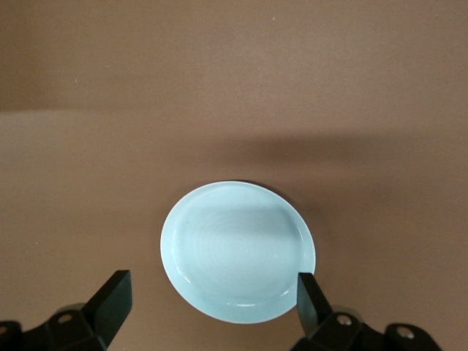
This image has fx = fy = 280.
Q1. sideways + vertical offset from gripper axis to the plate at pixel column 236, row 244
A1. right: 1.3 centimetres; down: 4.4 centimetres

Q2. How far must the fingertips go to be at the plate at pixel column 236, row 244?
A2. 18.4 centimetres

